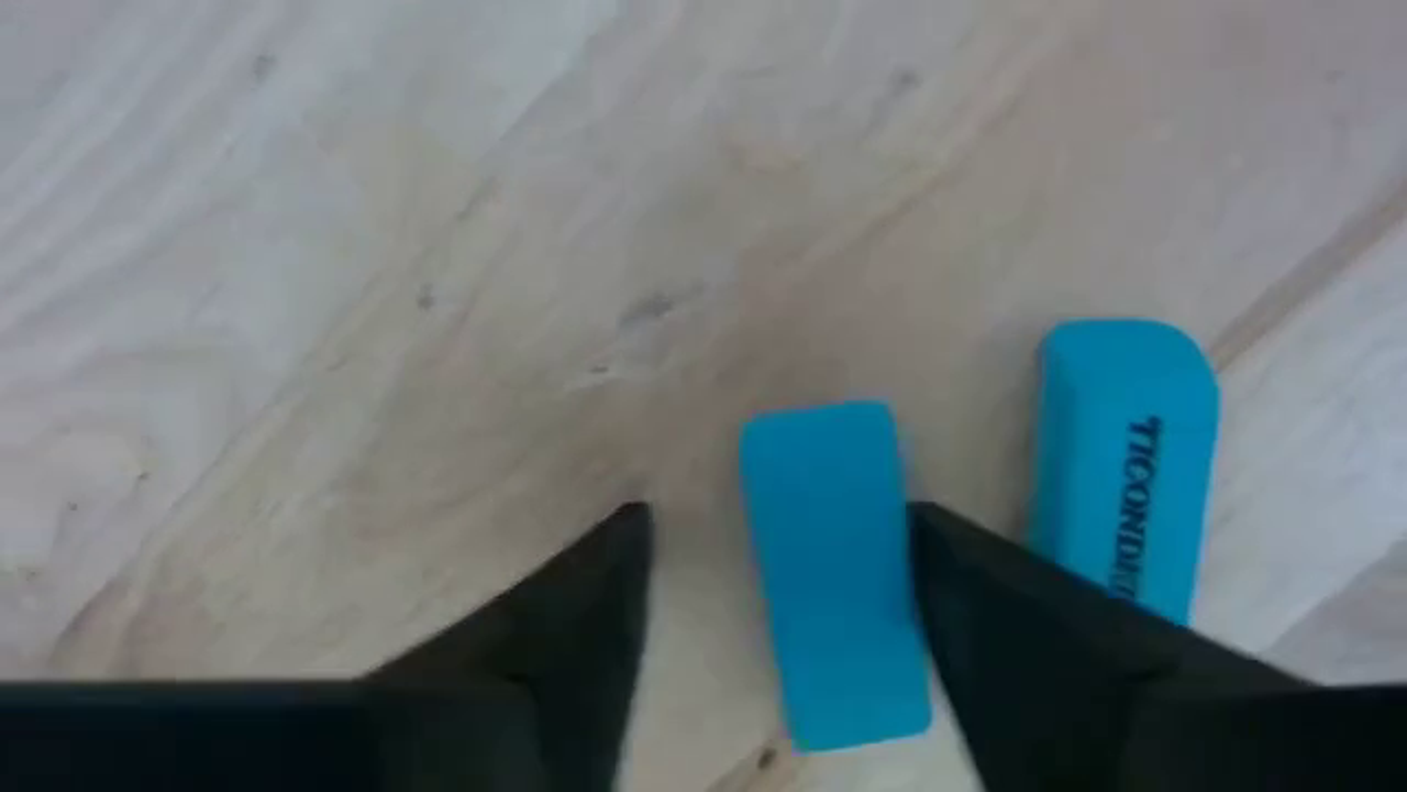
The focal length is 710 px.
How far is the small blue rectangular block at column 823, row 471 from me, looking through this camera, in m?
Approximately 0.088 metres.

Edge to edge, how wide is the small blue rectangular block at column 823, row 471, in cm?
Around 1.9 centimetres across.

